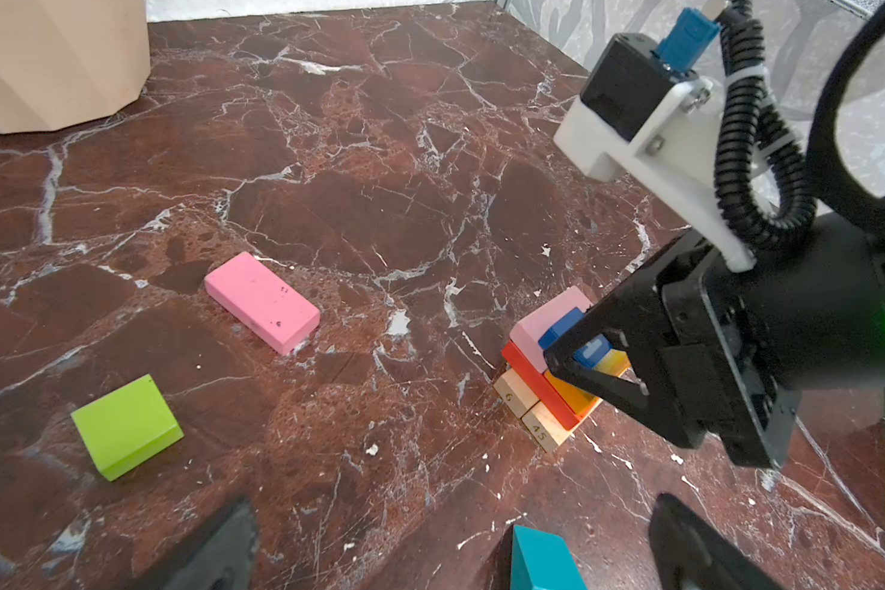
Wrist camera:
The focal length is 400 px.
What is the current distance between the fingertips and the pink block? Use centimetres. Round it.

Around 18 cm.

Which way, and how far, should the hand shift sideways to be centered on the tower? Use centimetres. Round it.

6 cm right.

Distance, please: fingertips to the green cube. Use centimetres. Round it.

Around 17 cm.

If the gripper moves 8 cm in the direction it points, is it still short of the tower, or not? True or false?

True.

